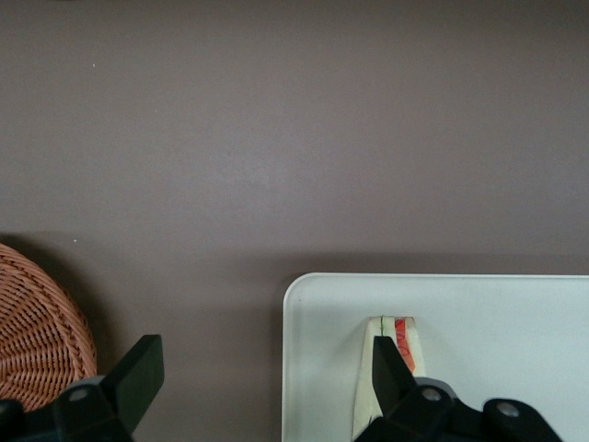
[request] How far forward is the basket at pixel (37, 342), measured from the fingertips along where the gripper points, in m?
[reply] 0.184 m
[request] You're trying to reach the basket at pixel (37, 342). Move left or right?
[reply] left
[request] How far must the end effector move forward until its tips are level with the tray at pixel (487, 322), in m?
[reply] 0.203 m
[request] Compute the up-down displacement of the basket at pixel (37, 342) from the gripper's pointing axis in the tool frame. Use m.
[reply] down: 0.097 m
[request] how far to the sandwich at pixel (406, 330) from the fingertips
Use m.
[reply] 0.245 m
[request] How far do the fingertips need to slide left or right to match up with the tray at pixel (487, 322), in m?
[reply] right: 0.217 m
